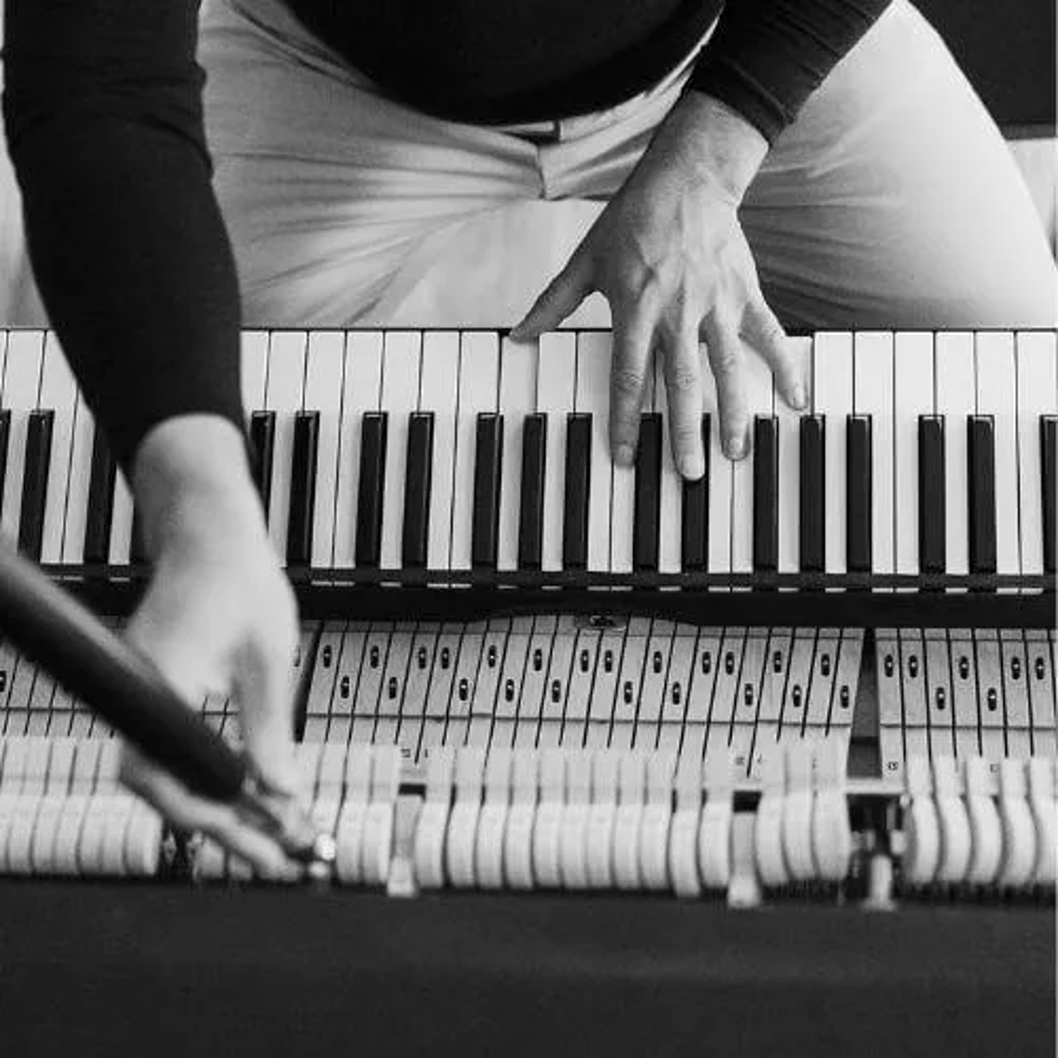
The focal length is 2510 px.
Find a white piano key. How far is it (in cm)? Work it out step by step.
Location: (881, 436)
Endpoints: (870, 331), (885, 572)
Apparent span = √((885 − 870)² + (572 − 331)²) = 241 px
Physical span ≈ 14.3 cm
Depth = focal length × physical span ÷ apparent span = 2510 × 14.3 ÷ 241 = 148.9 cm
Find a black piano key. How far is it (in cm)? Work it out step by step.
Location: (980, 494)
Endpoints: (980, 415), (982, 572)
Apparent span = √((982 − 980)² + (572 − 415)²) = 157 px
Physical span ≈ 9.1 cm
Depth = focal length × physical span ÷ apparent span = 2510 × 9.1 ÷ 157 = 145.5 cm
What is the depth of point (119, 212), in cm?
122.1
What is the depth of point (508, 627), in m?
1.490
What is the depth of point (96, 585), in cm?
150.7
